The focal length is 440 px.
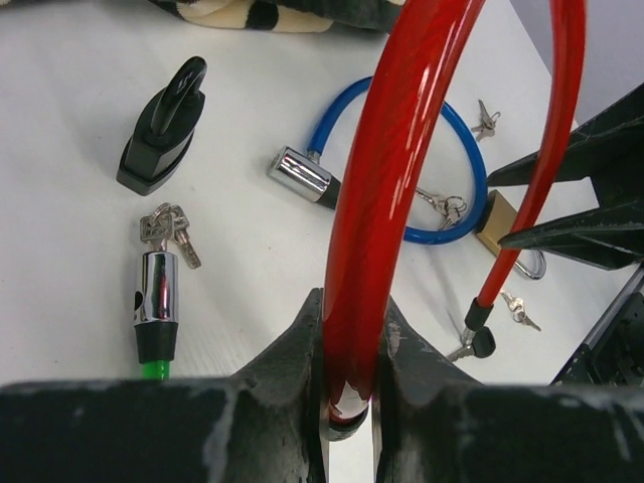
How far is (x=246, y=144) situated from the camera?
12.63 inches

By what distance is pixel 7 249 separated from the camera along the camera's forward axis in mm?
228

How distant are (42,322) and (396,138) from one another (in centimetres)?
21.8

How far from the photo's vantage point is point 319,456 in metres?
0.078

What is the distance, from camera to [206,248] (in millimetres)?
279

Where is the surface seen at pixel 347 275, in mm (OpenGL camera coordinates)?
(5, -7, -84)

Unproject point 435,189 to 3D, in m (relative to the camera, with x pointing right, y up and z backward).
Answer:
(0.110, 0.050, -0.414)

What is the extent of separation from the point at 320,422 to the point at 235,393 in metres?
0.049

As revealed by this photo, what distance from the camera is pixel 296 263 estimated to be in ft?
1.010

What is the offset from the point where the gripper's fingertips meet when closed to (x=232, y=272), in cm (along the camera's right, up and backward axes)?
(-6.7, 0.0, -13.4)

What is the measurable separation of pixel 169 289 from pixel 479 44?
523 millimetres

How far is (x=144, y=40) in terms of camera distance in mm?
308

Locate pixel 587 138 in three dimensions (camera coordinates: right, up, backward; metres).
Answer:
(0.148, 0.058, -0.230)

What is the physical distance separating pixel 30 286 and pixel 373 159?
0.216 m

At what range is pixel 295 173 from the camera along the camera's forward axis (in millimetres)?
311

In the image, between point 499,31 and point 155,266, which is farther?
point 499,31

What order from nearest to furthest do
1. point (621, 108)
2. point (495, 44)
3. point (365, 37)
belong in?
point (621, 108), point (365, 37), point (495, 44)

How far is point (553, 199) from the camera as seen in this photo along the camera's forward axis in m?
0.530

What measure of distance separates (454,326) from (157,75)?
0.297 meters

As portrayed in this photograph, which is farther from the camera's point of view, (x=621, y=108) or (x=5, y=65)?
(x=5, y=65)

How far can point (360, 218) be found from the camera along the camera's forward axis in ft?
0.269

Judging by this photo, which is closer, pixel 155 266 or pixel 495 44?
pixel 155 266

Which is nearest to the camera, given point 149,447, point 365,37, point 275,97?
point 149,447

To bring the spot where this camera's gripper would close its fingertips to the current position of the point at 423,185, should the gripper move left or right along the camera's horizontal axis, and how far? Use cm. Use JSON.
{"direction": "right", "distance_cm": 8.5}

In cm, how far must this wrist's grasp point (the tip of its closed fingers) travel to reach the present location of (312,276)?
16.4

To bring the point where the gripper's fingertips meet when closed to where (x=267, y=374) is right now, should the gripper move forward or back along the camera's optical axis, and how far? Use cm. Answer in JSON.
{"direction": "back", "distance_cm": 7.0}

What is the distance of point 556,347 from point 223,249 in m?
0.356
